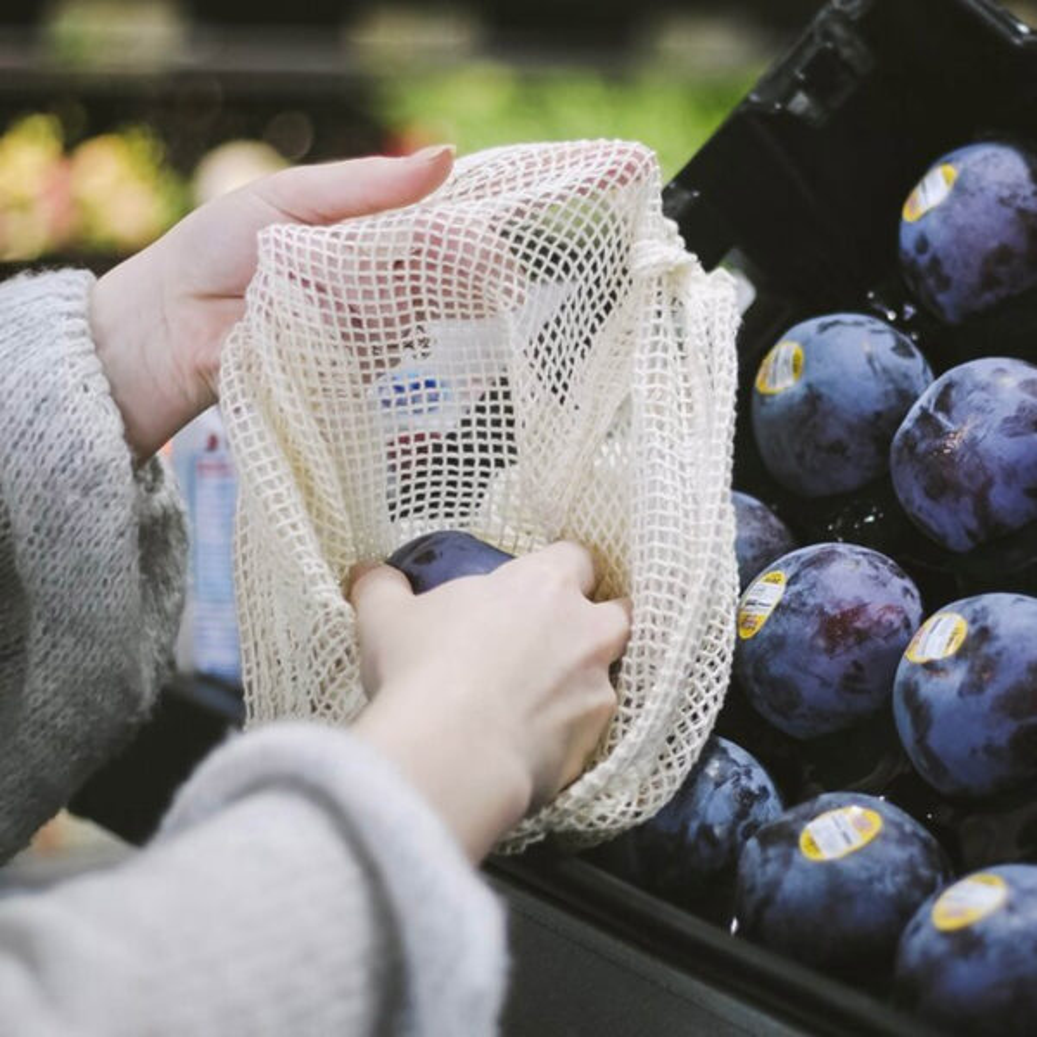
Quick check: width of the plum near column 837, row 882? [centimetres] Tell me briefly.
Just about 6.1 centimetres.
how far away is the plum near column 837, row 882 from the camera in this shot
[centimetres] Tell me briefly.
Close to 60.4 centimetres.
